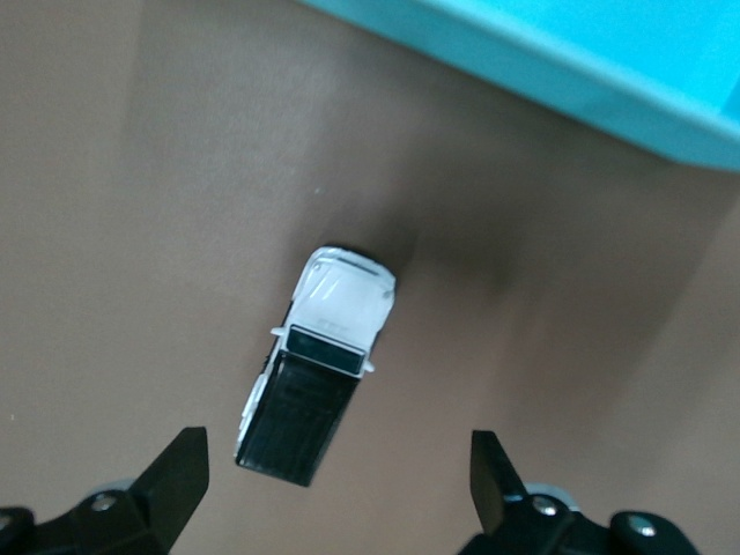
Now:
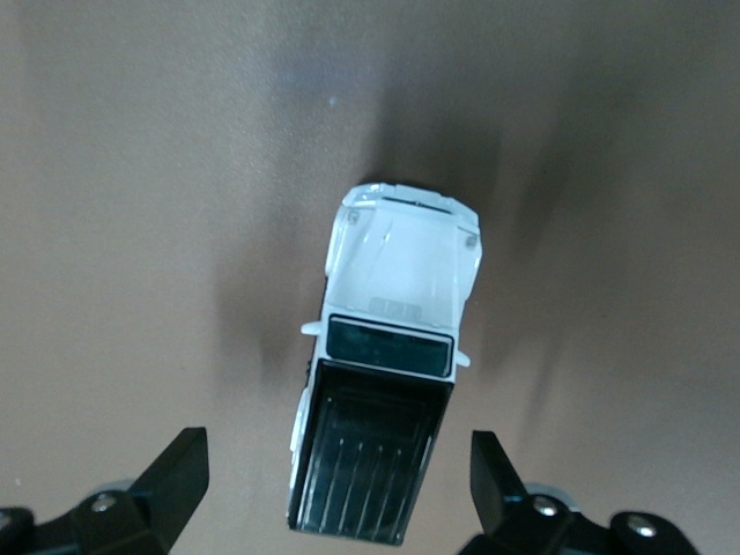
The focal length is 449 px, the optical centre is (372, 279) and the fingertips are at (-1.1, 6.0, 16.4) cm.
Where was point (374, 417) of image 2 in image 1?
[307, 393]
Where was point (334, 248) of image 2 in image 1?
[301, 283]
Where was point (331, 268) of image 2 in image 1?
[296, 295]
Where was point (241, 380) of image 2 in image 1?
[213, 362]
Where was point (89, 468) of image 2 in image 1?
[77, 413]
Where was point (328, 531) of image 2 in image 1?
[263, 469]
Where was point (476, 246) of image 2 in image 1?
[389, 298]
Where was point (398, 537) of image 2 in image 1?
[307, 480]
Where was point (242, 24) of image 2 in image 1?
[270, 135]
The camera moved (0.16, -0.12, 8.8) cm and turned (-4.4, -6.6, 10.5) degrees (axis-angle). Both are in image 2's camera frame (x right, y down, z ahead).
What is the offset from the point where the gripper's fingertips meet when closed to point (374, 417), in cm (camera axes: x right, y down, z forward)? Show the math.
Same point in image 1: (307, 393)
Lens distortion: small
With the camera's turn undone = (307, 393) rotated by (4.4, 6.6, -10.5) degrees = (378, 361)
Disparity in y = 361 − 417 = -56 px
Pixels from centre = 361 − 279 = 82 px
Depth = (focal length × move down − pixels from centre × move ahead) / disparity = (449 × (-0.12) − 82 × 8.8) / (-56) = (-53.88 − 721.6) / (-56) = -775.48 / (-56) = 13.8 cm
Right of the camera = (x − centre x) × depth / focal length = (374 − 372) × 13.8 / 449 = 0.1 cm
Down from the camera = (y − centre y) × depth / focal length = (417 − 279) × 13.8 / 449 = 4.2 cm
From the fingertips = (right, down, depth) − fingertips = (0.1, 4.2, 13.8) − (-1.1, 6.0, 16.4) = (1.2, -1.8, -2.6) cm
Would the fingertips close on that exact spot? no
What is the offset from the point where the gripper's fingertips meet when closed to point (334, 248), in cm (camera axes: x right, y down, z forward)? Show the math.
Same point in image 1: (301, 283)
Lens distortion: small, but there's too little parallax to triangulate reliably
Depth ≈ 15.1 cm
Right of the camera = (x − centre x) × depth / focal length = (334 − 372) × 15.1 / 449 = -1.3 cm
Down from the camera = (y − centre y) × depth / focal length = (248 − 279) × 15.1 / 449 = -1.0 cm
From the fingertips = (right, down, depth) − fingertips = (-1.3, -1.0, 15.1) − (-1.1, 6.0, 16.4) = (-0.2, -7.0, -1.3) cm
Would the fingertips close on that exact spot? no
